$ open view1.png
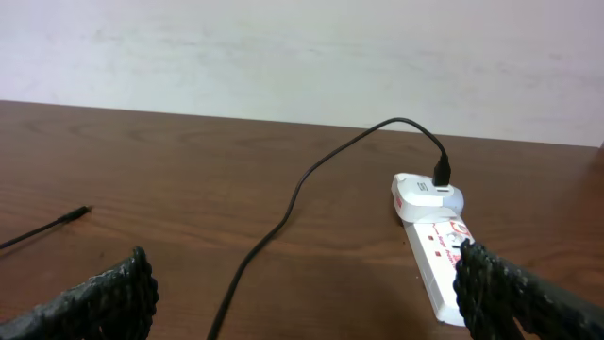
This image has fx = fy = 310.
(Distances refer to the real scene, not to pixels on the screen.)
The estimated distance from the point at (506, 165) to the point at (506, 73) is seventeen centimetres.
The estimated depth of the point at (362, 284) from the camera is twenty-nine centimetres.
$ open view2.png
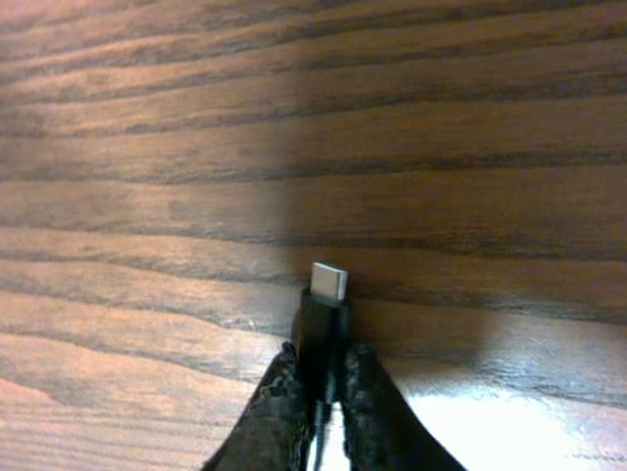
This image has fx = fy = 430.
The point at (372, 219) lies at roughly nine centimetres from the camera.
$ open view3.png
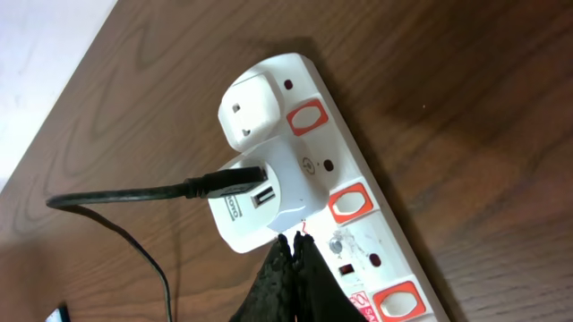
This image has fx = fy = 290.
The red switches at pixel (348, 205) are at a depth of sixteen centimetres.
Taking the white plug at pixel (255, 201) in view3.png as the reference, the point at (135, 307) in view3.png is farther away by eighteen centimetres.
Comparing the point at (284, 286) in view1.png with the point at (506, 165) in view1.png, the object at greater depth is the point at (506, 165) in view1.png.
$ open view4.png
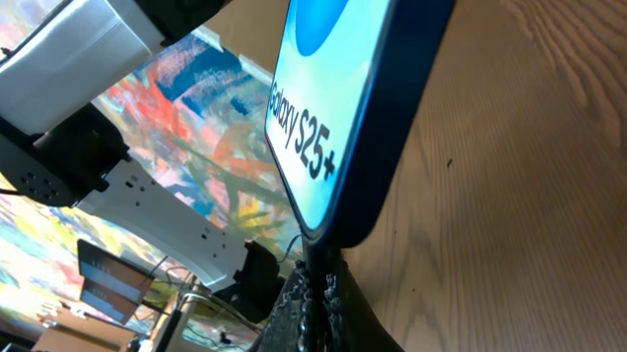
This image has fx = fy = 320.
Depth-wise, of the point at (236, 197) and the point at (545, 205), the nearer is the point at (545, 205).
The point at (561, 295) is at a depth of twenty-four centimetres.
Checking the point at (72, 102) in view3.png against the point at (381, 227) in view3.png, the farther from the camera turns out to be the point at (72, 102) in view3.png.
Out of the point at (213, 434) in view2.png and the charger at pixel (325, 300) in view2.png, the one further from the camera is the point at (213, 434) in view2.png.
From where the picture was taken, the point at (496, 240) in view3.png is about fourteen centimetres away.
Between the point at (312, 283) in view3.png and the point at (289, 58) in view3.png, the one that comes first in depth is the point at (312, 283) in view3.png.
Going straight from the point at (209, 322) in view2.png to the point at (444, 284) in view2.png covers six centimetres.
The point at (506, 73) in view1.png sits fifty-five centimetres from the camera.
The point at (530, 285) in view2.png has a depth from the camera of eight centimetres.
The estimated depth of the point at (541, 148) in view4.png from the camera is thirty-one centimetres.
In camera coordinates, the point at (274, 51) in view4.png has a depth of eighty-one centimetres.
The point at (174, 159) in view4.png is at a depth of one hundred eighteen centimetres.
